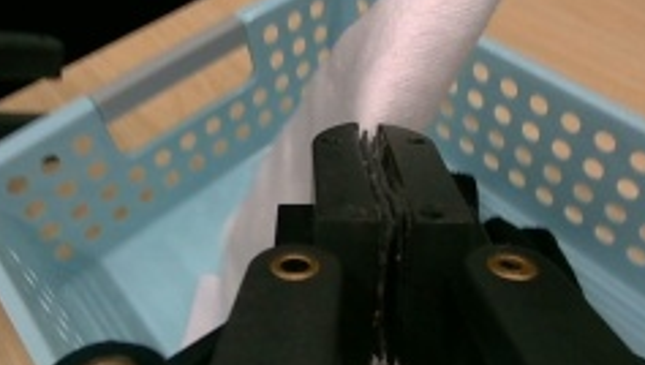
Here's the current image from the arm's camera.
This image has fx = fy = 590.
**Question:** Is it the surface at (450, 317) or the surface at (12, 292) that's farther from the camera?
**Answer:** the surface at (12, 292)

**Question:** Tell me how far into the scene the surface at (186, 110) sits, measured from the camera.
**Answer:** about 0.366 meters

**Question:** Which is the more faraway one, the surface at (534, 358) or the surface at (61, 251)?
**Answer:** the surface at (61, 251)

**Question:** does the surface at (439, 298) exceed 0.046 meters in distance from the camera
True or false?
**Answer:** true

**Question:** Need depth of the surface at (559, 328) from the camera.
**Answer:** about 0.062 meters

